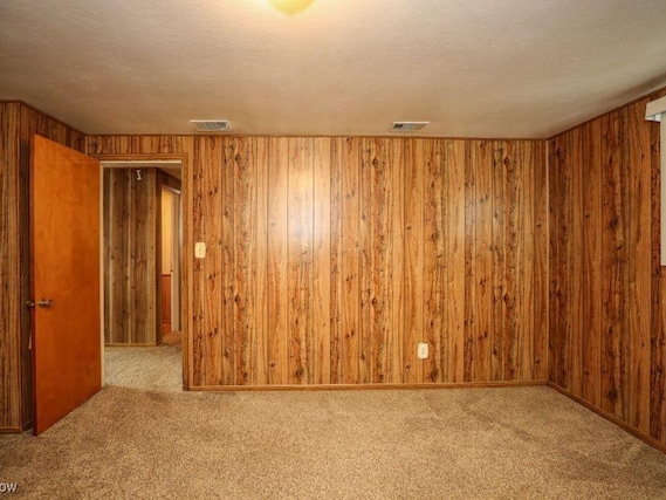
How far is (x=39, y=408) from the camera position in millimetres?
2446

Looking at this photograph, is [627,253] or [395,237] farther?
[395,237]

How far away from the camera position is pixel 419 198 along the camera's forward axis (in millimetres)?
3386

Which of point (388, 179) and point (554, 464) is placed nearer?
point (554, 464)

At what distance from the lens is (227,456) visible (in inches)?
87.7

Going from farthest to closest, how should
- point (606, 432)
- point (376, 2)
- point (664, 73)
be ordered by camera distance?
point (606, 432)
point (664, 73)
point (376, 2)

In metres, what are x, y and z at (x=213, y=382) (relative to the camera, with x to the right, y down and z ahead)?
(-1.12, 1.24, 3.28)

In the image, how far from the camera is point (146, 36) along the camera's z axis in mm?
1713

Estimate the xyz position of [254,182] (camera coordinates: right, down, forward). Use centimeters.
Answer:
(-74, -64, 330)

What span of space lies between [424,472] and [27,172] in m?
3.45

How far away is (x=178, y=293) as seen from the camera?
225 inches

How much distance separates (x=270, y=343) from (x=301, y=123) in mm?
2002

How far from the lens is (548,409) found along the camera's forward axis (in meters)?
2.93

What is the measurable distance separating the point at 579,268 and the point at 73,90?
13.4 ft

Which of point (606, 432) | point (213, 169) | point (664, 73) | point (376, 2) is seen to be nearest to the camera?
point (376, 2)

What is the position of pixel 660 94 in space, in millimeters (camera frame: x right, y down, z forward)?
(2148, -1022, 2345)

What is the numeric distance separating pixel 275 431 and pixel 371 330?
1254 mm

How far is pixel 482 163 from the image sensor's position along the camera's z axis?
343 cm

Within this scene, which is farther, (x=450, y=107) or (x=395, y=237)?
(x=395, y=237)

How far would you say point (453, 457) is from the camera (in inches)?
88.2

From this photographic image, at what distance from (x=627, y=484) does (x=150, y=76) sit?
3651mm

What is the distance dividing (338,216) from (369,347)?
1276 millimetres

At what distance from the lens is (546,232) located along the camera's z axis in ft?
11.3
